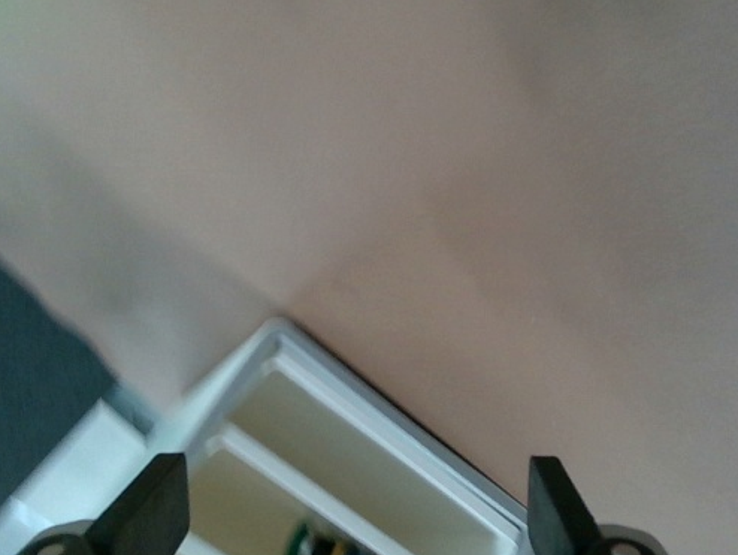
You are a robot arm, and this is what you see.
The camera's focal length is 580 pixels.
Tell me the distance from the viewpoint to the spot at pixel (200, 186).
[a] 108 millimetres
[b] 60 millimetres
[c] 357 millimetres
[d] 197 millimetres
[c] 357 millimetres
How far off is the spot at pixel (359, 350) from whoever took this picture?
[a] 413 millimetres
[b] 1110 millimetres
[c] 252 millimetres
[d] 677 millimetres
[a] 413 millimetres
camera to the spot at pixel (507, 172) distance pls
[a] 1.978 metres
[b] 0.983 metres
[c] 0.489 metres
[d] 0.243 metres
[d] 0.243 metres
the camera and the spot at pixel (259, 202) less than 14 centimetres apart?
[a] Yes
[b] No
[b] No
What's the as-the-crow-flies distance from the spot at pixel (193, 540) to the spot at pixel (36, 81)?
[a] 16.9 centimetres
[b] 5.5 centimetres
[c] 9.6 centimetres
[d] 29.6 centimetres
[d] 29.6 centimetres
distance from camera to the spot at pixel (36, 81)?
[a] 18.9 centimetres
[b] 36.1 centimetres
[b] 36.1 centimetres
